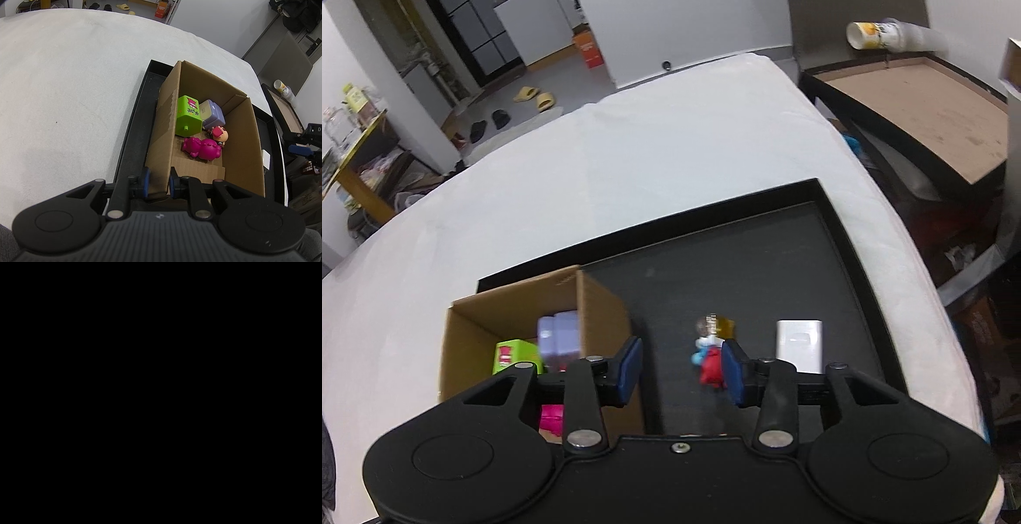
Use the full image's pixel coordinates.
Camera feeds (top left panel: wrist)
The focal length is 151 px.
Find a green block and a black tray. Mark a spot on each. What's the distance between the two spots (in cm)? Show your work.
Green block: at (188, 119), depth ≈ 20.8 cm
Black tray: at (132, 139), depth ≈ 22.3 cm
Difference across the image ≈ 8.5 cm
Depth difference = 22.3 - 20.8 = 1.5 cm
Straight-line distance = sqrt(difference across the image^2 + depth difference^2) = sqrt(8.5^2 + 1.5^2) = 8.6 cm
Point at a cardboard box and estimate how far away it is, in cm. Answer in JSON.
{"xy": [240, 141], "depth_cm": 22.6}
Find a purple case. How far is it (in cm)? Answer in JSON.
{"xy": [213, 115], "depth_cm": 23.2}
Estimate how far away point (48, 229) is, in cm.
4.0
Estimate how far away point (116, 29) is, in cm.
37.4
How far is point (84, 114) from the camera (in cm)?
21.5
